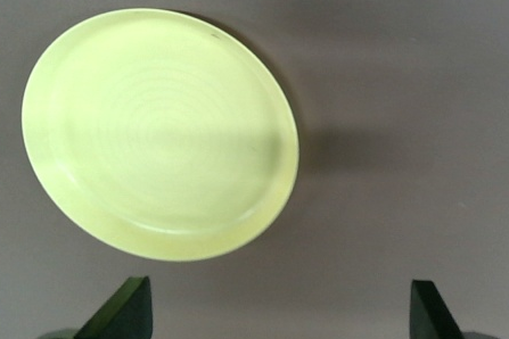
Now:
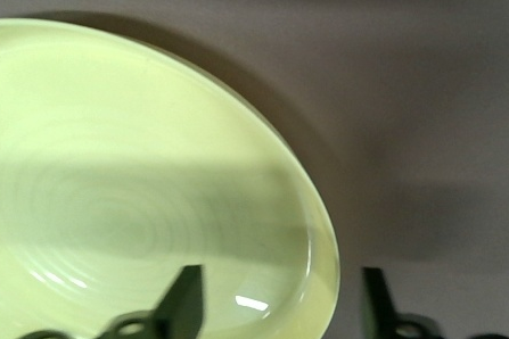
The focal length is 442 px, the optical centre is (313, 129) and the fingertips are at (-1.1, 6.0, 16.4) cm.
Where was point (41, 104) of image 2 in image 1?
[143, 57]
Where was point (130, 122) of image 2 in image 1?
[190, 70]
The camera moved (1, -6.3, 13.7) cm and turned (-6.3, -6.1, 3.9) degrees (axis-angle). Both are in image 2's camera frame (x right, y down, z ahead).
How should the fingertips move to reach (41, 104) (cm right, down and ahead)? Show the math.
Same point in image 1: (143, 57)
Lens distortion: small
Corrected for the turn = (143, 57) rotated by (6.3, 6.1, -3.9) degrees = (186, 20)
Disparity in x = 186 - 41 = 145 px
Pixels from centre = 186 - 313 = -127 px
Depth = (focal length · move right - pixels from centre · move ahead) / disparity = (442 · 1 - (-127) · 13.7) / 145 = (442 - (-1739.9)) / 145 = 2181.9 / 145 = 15.0 cm
Right of the camera = (x - centre x) · depth / focal length = (41 - 313) · 15.0 / 442 = -9.2 cm
Down from the camera = (y - centre y) · depth / focal length = (104 - 129) · 15.0 / 442 = -0.8 cm
From the fingertips = (right, down, depth) - fingertips = (-9.2, -0.8, 15.0) - (-1.1, 6.0, 16.4) = (-8.1, -6.8, -1.4) cm
If I closed now, would that point be between the fingertips? no
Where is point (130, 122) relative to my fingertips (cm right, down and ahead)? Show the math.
Same point in image 1: (190, 70)
Lens distortion: small
Corrected for the turn = (190, 70) rotated by (6.3, 6.1, -3.9) degrees = (232, 29)
Disparity in x = 232 - 130 = 102 px
Pixels from centre = 232 - 313 = -81 px
Depth = (focal length · move right - pixels from centre · move ahead) / disparity = (442 · 1 - (-81) · 13.7) / 102 = (442 - (-1109.7)) / 102 = 1551.7 / 102 = 15.2 cm
Right of the camera = (x - centre x) · depth / focal length = (130 - 313) · 15.2 / 442 = -6.3 cm
Down from the camera = (y - centre y) · depth / focal length = (122 - 129) · 15.2 / 442 = -0.2 cm
From the fingertips = (right, down, depth) - fingertips = (-6.3, -0.2, 15.2) - (-1.1, 6.0, 16.4) = (-5.2, -6.2, -1.2) cm
If I closed now, would that point be between the fingertips? no
